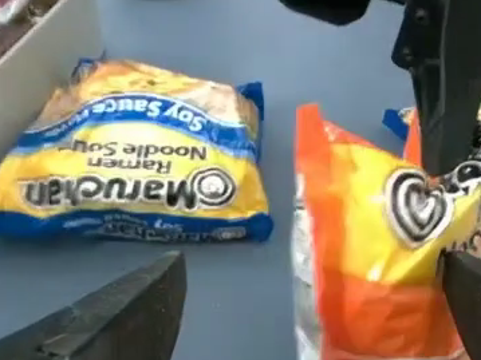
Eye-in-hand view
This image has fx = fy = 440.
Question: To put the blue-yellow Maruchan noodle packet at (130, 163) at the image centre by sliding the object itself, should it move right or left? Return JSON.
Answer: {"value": "right"}

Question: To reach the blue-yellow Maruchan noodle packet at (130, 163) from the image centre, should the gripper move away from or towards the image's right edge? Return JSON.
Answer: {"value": "away from"}

